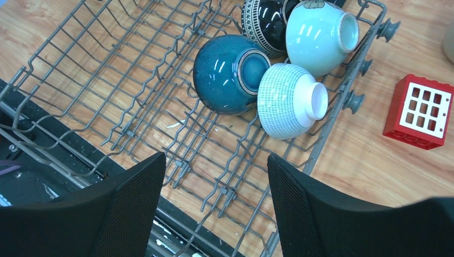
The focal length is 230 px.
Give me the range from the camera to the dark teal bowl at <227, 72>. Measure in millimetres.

Its depth is about 299 millimetres.

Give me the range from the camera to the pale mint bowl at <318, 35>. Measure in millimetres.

Its depth is about 315 millimetres.

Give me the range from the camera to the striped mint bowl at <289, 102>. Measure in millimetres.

Its depth is about 291 millimetres.

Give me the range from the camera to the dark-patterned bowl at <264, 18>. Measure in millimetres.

Its depth is about 338 millimetres.

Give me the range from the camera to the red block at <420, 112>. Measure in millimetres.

Its depth is about 329 millimetres.

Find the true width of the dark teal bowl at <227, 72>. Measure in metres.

Something like 0.097 metres.

